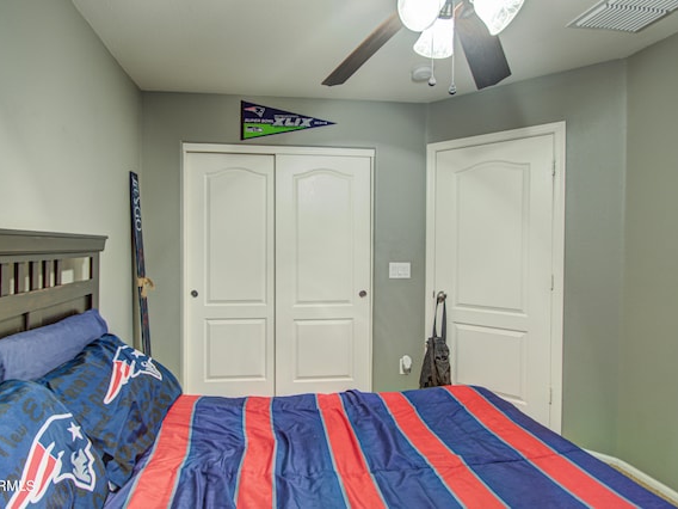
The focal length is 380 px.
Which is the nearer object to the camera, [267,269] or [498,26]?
[498,26]

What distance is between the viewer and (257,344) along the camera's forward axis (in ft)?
9.77

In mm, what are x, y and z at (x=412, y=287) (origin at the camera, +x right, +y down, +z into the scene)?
(592, 265, 3102)

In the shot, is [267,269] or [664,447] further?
[267,269]

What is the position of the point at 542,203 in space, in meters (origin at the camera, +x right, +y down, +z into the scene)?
(1.39, -0.35, 2.65)

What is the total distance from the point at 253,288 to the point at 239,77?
1520mm

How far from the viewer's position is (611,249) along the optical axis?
2.44m

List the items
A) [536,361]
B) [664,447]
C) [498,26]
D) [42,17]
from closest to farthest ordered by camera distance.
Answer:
[498,26]
[42,17]
[664,447]
[536,361]

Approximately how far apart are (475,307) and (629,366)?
958 mm

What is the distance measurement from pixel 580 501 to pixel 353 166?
250cm

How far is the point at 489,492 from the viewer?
1085mm

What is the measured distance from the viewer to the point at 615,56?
236 centimetres

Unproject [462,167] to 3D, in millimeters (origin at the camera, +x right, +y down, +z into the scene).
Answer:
(941, -661, 2937)

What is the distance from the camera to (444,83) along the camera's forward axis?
8.90ft

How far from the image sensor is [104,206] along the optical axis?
85.7 inches

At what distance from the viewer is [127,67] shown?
7.99ft

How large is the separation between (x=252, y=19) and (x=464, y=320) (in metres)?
2.43

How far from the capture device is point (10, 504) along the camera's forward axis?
28.2 inches

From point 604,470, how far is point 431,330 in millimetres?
1895

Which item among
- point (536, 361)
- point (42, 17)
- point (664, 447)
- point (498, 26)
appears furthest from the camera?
point (536, 361)

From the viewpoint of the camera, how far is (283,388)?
3.01 m

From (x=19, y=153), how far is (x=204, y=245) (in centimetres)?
156
